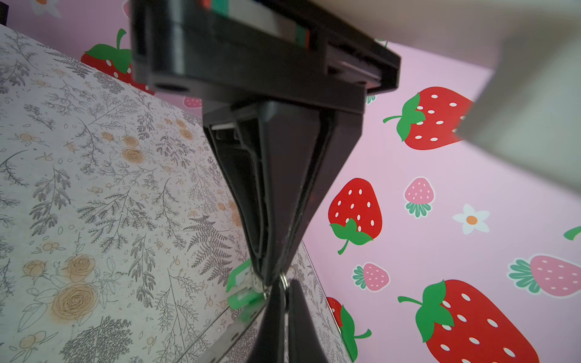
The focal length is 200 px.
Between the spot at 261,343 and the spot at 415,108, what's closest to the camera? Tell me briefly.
the spot at 261,343
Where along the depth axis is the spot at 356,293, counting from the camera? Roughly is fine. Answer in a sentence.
I'd estimate 57 centimetres.
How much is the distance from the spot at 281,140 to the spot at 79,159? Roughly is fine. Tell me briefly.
Looks like 45 centimetres.
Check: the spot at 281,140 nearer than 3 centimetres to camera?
Nope
